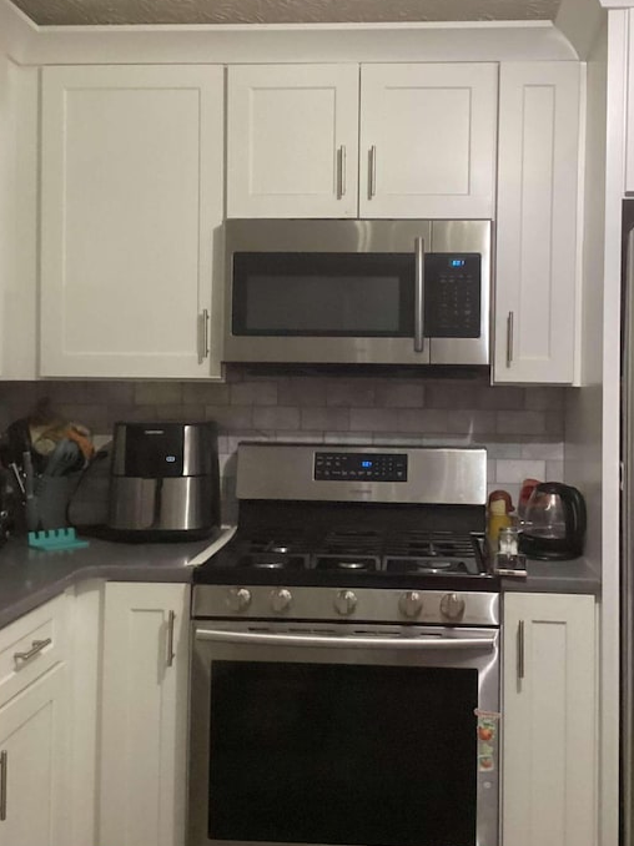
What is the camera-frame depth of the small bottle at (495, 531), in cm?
229.3
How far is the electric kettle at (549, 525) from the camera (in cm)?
212.7
